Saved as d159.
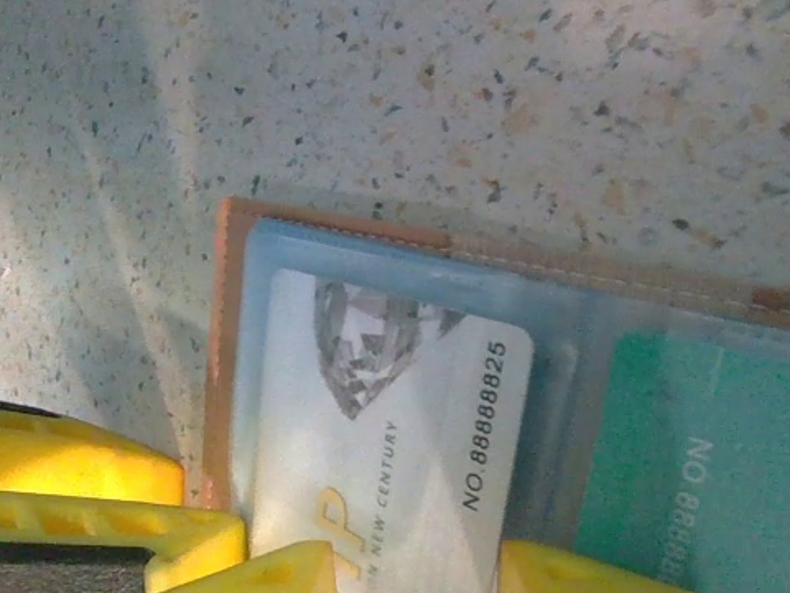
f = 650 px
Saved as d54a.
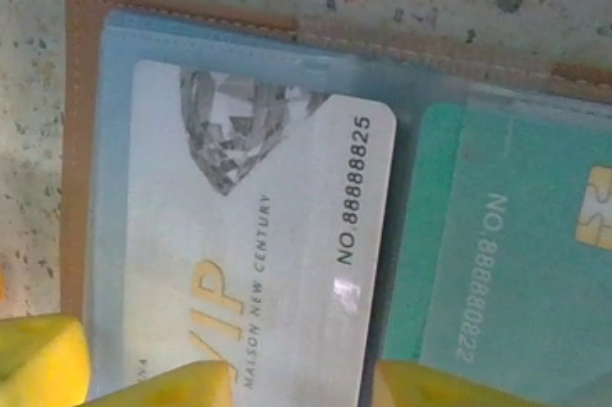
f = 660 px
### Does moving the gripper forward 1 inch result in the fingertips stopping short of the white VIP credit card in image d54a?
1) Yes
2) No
1

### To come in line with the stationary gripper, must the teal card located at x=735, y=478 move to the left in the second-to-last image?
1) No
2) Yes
2

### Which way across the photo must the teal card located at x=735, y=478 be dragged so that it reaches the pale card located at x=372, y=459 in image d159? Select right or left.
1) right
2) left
2

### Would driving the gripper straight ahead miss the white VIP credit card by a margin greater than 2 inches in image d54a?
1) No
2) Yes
1

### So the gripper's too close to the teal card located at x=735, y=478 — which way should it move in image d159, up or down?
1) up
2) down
2

